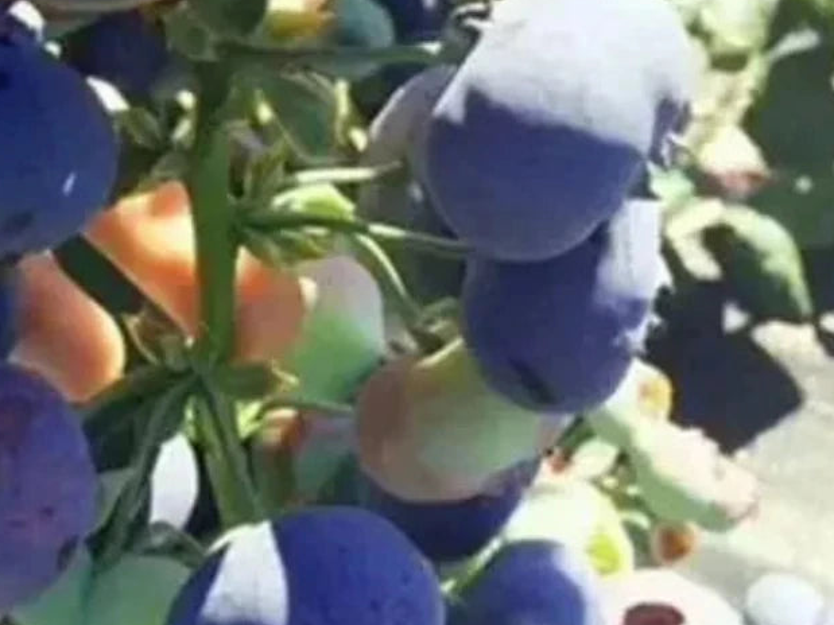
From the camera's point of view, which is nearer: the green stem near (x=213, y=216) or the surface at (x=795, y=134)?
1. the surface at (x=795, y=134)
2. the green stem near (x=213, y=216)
2
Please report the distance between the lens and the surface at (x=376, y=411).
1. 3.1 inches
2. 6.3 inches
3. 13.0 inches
3
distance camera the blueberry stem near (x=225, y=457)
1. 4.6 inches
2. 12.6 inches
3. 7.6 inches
2
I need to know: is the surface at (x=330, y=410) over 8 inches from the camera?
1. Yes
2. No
1
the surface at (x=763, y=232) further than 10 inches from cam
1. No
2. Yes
2
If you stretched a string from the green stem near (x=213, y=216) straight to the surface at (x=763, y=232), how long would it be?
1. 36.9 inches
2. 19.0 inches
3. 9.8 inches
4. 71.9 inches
3
